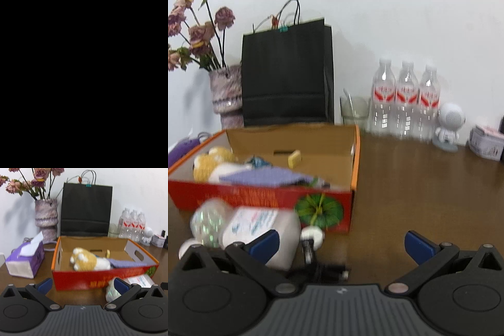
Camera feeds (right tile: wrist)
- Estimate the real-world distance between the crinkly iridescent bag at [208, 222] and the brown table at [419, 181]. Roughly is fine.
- 346 millimetres
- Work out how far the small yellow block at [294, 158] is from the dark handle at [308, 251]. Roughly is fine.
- 219 millimetres
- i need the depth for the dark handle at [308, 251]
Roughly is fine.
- 200 millimetres
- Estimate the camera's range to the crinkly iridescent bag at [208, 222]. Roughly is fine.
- 182 millimetres
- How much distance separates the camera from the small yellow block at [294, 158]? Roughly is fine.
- 380 millimetres
